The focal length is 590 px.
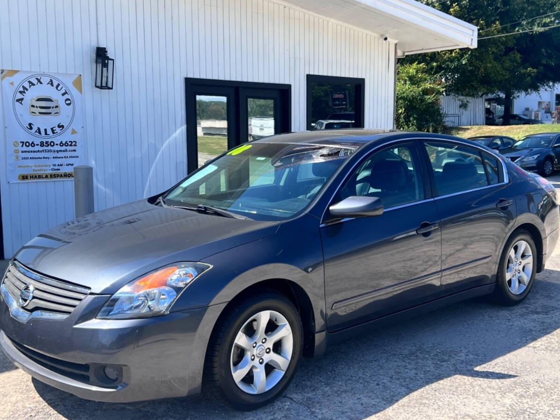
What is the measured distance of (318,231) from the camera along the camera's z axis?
389cm

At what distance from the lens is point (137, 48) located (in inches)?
323

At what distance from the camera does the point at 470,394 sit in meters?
3.84

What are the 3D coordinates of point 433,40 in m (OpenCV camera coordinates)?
(2.86, -3.15, 11.08)

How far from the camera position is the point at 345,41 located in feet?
35.0

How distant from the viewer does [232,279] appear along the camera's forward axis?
11.1 feet

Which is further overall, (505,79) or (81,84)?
(505,79)

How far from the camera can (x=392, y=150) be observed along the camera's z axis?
15.3 feet

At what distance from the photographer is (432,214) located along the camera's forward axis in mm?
4604

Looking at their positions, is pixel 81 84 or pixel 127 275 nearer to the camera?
pixel 127 275

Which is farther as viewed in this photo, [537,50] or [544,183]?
[537,50]

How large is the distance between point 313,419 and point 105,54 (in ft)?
19.5

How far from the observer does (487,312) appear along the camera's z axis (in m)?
5.48

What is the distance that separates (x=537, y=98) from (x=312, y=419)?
59.5 metres

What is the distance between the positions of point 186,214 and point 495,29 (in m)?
31.3

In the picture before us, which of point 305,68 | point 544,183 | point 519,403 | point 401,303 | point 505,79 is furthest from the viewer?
point 505,79

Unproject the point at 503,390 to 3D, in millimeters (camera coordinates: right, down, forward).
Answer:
(1462, 1183, 3882)

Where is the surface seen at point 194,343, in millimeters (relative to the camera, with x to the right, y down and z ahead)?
(-467, 731, 3258)

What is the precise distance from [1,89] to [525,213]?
6.02m

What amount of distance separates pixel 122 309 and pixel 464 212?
2933mm

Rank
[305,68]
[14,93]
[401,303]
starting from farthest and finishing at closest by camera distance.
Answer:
1. [305,68]
2. [14,93]
3. [401,303]

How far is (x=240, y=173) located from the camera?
15.5 feet

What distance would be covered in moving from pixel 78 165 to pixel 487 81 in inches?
1140
